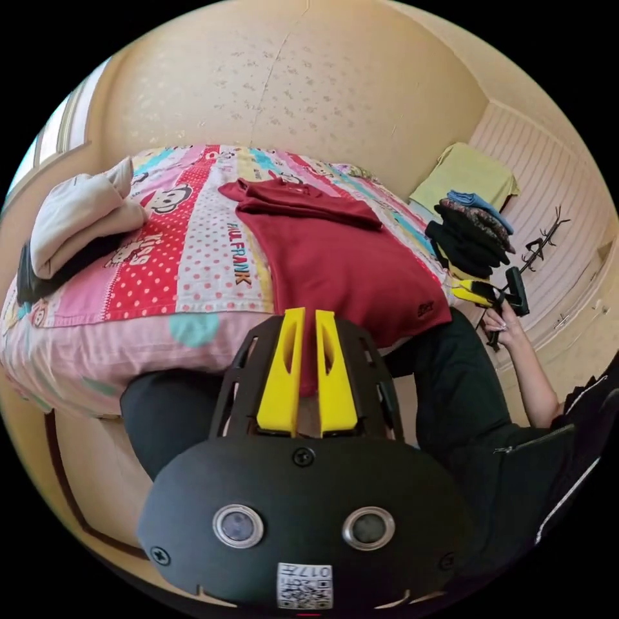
**Range to the point at (x=409, y=210) in inches? Reply in plain English.**
It's about 49.4 in away.

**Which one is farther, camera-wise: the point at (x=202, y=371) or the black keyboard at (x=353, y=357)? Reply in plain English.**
I don't see any black keyboard in this image.

**Which of these two is further from the camera: the point at (x=202, y=429), the red shirt at (x=334, y=257)? Reply in plain English.**
Probably the red shirt at (x=334, y=257).

